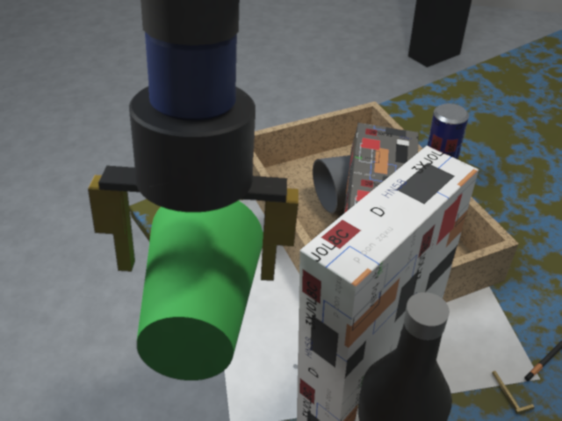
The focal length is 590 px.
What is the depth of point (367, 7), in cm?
347.3
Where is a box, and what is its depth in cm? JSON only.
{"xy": [374, 278], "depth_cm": 45.9}
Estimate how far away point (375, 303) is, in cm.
49.0
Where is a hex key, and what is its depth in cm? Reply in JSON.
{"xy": [510, 396], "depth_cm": 69.3}
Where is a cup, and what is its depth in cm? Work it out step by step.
Pixel: (197, 289)
Endpoints: (144, 281), (248, 295)
Apparent span = sqrt((248 - 144)^2 + (295 - 281)^2) = 105 px
Actual span ≈ 7.0 cm
Distance from the camera = focal length * actual span / apparent span = 590 * 7.0 / 105 = 39.3 cm
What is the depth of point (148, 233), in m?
0.909
